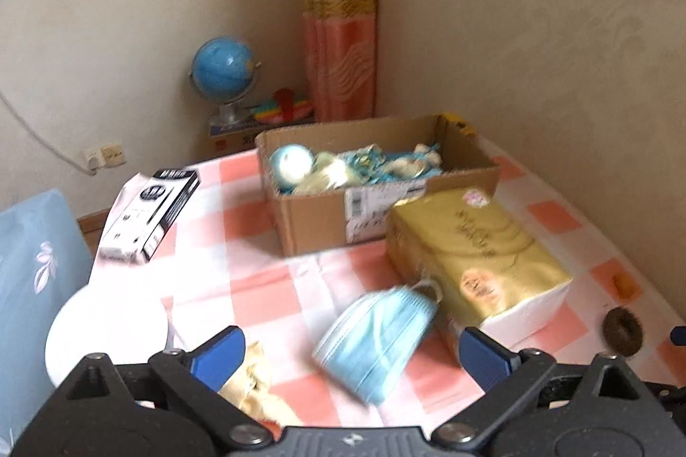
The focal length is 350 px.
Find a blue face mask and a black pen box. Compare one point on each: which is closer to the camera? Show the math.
Blue face mask: pixel (365, 350), depth ≈ 22.1 cm
Black pen box: pixel (142, 224), depth ≈ 33.4 cm
Comparison: 22.1 < 33.4
Closer: blue face mask
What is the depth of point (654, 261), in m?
0.287
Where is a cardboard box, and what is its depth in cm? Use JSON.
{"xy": [347, 216], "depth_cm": 30.6}
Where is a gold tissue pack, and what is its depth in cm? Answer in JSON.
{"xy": [502, 282], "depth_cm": 21.9}
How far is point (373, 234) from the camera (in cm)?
33.1
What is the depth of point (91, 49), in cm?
78.8
